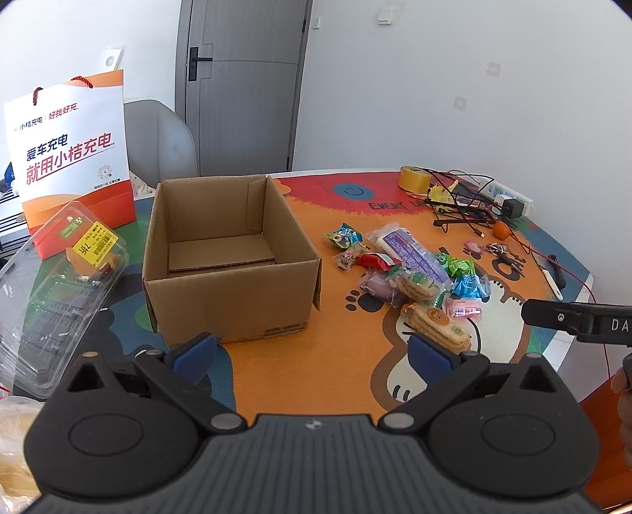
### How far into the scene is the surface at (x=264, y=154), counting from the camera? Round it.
206 cm.

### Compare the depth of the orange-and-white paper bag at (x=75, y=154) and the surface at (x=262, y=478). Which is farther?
It's the orange-and-white paper bag at (x=75, y=154).

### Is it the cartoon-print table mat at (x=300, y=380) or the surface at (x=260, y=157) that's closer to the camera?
The cartoon-print table mat at (x=300, y=380).

